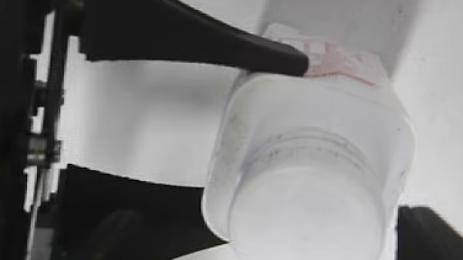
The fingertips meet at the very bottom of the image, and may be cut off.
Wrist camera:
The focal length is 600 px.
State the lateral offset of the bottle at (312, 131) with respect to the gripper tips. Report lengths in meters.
right 0.012 m
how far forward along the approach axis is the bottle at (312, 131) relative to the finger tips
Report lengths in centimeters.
about 4.5 cm
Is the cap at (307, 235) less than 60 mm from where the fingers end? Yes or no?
yes
